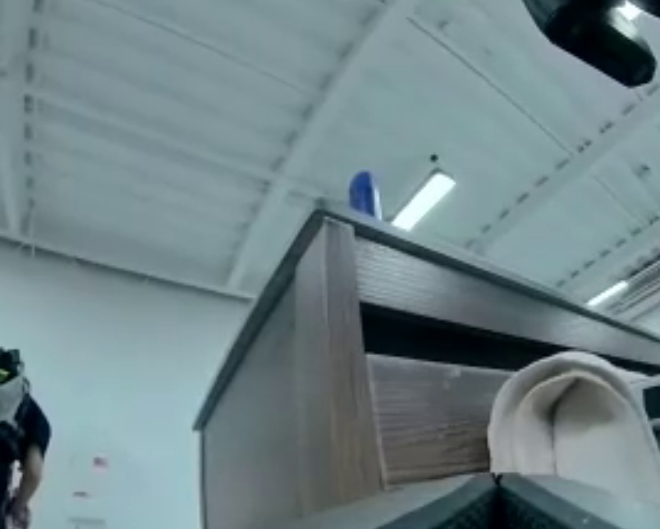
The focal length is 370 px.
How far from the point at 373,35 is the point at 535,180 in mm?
1954

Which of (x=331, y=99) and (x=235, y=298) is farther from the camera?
(x=235, y=298)

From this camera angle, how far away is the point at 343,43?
220.8 cm

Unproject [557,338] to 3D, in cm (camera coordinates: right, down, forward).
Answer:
(20.1, 6.8, 28.7)

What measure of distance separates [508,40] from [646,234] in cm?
307.7

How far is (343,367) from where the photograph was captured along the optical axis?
0.591ft

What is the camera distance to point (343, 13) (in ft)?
6.769

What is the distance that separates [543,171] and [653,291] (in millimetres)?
2855

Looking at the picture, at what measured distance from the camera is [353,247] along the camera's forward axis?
231 millimetres

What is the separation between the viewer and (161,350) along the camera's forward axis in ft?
11.096

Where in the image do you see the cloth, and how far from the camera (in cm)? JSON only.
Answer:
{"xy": [572, 419], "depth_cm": 16.0}

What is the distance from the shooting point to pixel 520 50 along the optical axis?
6.803 ft

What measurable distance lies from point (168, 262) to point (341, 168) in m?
1.904

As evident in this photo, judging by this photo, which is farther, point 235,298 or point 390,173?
point 235,298

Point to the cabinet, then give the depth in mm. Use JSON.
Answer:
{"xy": [294, 385], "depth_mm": 225}

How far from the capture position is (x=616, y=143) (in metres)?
2.310

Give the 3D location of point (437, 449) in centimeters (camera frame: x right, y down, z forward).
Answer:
(4.9, 9.4, 17.1)

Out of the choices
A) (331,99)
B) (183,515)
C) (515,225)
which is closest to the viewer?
(331,99)

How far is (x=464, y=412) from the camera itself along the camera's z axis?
0.633 ft
